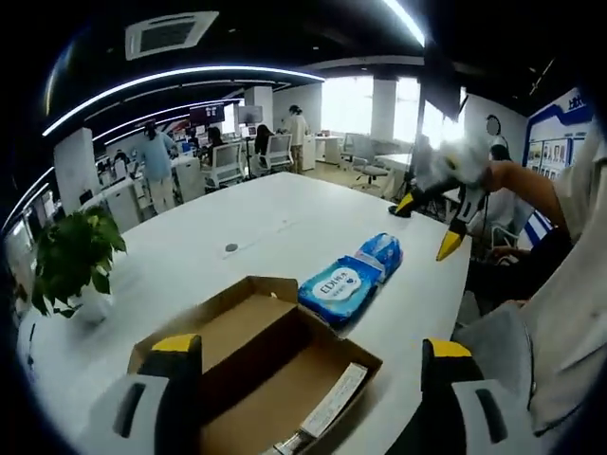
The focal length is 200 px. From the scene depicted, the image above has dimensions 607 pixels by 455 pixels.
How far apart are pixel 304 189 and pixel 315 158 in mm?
3401

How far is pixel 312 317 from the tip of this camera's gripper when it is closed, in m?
0.16

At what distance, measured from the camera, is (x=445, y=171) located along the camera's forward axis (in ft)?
0.85

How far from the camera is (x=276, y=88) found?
4.72m

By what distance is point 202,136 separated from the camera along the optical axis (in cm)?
248.9

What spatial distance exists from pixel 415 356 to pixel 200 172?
3.11 meters

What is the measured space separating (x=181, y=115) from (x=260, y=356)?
7123 mm

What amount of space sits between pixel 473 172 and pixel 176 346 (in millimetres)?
351

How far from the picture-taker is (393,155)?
2269 mm

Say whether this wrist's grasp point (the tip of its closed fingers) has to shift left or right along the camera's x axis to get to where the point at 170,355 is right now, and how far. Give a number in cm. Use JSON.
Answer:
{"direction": "left", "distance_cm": 6.3}

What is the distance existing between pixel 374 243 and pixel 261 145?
9.448 feet

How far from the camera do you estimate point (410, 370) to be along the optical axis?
0.893ft

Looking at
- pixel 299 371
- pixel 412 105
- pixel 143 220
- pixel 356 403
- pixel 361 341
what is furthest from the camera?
pixel 412 105

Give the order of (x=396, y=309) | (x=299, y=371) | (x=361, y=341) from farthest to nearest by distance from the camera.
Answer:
(x=396, y=309)
(x=361, y=341)
(x=299, y=371)

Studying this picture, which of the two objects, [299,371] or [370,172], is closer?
[299,371]

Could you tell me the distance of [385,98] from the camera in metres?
3.26

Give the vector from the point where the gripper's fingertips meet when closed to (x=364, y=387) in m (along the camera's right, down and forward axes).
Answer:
(0.066, 0.121, 0.071)

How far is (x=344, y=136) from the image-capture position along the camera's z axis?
424.2 centimetres

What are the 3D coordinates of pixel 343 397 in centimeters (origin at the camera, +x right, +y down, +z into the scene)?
(3.9, 18.9, 19.7)

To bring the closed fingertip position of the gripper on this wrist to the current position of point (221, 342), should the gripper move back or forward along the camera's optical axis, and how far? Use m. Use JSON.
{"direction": "forward", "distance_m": 0.127}

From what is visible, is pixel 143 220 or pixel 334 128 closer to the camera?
pixel 143 220

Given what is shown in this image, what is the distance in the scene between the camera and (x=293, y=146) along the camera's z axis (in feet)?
10.78

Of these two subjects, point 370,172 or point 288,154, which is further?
point 288,154

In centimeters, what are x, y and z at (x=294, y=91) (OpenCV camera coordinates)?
(-53.1, -452.2, 449.6)

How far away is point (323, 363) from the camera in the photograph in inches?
11.60

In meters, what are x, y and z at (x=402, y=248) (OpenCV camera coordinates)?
(0.275, 0.005, 0.569)

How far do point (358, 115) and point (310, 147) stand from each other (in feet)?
5.08
